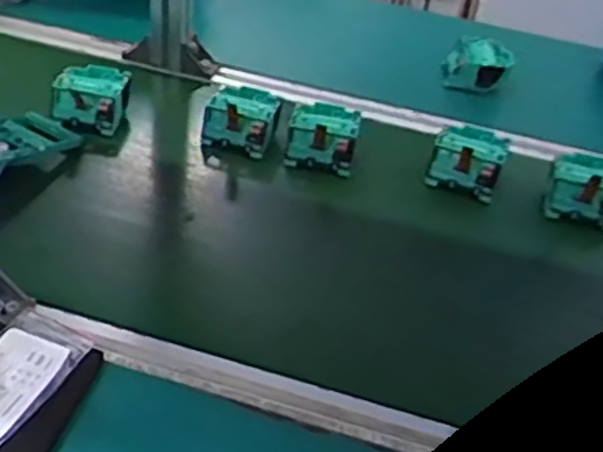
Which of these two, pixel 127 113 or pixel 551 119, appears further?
pixel 551 119

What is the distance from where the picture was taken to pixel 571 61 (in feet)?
3.353

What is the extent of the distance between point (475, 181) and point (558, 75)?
0.287 meters

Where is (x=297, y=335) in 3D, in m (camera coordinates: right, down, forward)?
(-0.004, 0.111, 0.801)

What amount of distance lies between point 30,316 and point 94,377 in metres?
0.082

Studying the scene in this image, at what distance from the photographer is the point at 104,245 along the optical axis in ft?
2.549

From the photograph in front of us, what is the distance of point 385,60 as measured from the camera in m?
1.069

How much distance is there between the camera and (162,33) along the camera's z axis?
3.051 ft

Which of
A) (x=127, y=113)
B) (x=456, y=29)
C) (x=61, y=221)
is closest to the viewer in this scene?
(x=61, y=221)

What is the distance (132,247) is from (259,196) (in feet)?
0.448

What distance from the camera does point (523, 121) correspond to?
104.0 cm

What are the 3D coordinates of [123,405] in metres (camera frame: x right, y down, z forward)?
(-0.129, 0.130, 0.567)

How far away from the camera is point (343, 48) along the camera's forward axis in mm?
1082

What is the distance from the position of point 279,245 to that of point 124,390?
0.828 ft

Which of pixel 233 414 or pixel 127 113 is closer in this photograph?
pixel 233 414

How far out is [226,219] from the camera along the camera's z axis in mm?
784

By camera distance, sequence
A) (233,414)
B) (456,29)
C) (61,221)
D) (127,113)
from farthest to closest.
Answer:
1. (456,29)
2. (127,113)
3. (61,221)
4. (233,414)

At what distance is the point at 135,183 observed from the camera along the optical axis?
0.788 m

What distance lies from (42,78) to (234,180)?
0.535m

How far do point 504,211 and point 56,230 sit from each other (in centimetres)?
45.2

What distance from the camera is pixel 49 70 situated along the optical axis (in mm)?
1186

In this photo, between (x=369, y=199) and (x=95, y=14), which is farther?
(x=95, y=14)

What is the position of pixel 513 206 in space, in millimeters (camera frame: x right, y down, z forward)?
(220, -20, 828)
